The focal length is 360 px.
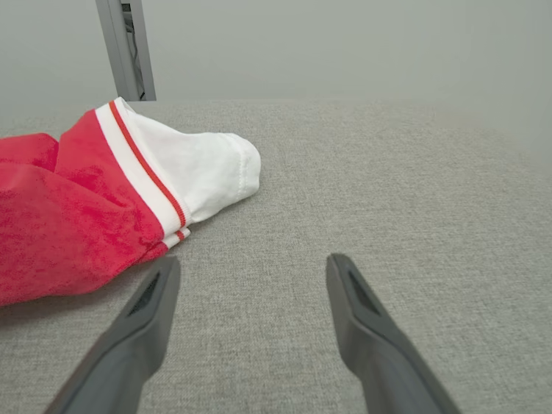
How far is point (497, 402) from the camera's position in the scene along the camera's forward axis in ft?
0.472

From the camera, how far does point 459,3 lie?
643 millimetres

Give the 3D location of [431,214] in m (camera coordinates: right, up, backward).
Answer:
(0.098, -0.005, -0.238)

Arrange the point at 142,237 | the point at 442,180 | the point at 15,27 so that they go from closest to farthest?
the point at 142,237, the point at 442,180, the point at 15,27

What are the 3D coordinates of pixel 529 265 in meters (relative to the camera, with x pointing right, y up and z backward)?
(0.141, -0.033, -0.209)

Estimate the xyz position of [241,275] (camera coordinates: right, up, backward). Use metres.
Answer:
(-0.017, -0.034, -0.179)

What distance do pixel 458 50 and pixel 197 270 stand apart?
70.2 cm

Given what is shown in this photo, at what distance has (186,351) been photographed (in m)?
0.145

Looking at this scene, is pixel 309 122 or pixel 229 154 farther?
pixel 309 122

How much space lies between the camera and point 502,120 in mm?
791

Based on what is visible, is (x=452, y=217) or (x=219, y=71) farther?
(x=219, y=71)

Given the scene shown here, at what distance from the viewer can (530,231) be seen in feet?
0.774

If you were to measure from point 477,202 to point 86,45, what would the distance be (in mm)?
611

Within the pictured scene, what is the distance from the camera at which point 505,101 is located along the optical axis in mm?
765

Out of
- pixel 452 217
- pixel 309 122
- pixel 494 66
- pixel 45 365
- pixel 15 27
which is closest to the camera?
pixel 45 365

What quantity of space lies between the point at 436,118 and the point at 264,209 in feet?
0.805

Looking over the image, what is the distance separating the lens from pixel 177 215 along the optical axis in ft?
0.603

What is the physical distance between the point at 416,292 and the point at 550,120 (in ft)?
2.732

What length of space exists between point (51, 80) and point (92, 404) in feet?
2.276

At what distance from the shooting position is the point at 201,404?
13.0 centimetres

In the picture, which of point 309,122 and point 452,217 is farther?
point 309,122

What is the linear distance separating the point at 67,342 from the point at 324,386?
0.353 feet

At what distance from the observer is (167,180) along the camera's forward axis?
193 mm
